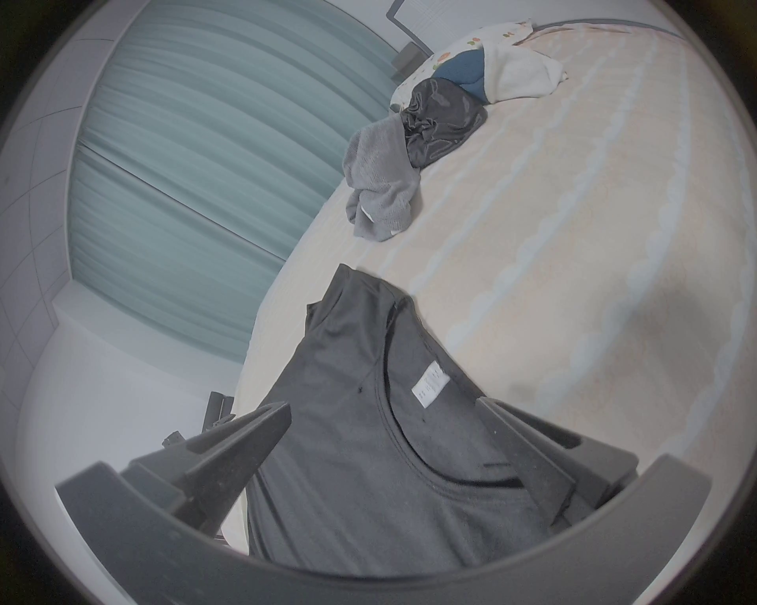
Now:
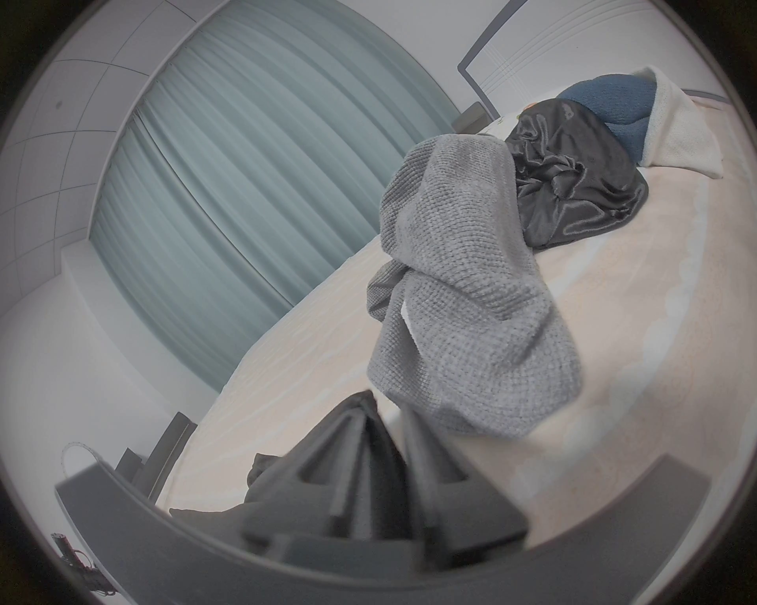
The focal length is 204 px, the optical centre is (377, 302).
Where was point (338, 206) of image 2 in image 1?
[302, 161]
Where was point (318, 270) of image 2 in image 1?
[298, 222]
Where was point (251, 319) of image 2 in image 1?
[252, 283]
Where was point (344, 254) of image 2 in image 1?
[316, 201]
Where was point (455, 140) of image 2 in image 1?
[368, 130]
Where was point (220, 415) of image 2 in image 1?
[260, 348]
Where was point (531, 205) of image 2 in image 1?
[413, 148]
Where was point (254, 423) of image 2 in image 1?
[296, 316]
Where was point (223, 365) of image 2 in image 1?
[238, 334]
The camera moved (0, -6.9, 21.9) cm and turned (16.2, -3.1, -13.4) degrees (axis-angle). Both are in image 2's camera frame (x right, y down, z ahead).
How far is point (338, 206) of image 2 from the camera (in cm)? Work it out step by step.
In image 1: (302, 161)
Lens distortion: too large to triangulate
Estimated depth ≈ 111.1 cm
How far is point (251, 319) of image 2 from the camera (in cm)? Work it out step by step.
In image 1: (252, 283)
Lens distortion: too large to triangulate
Estimated depth ≈ 134.2 cm
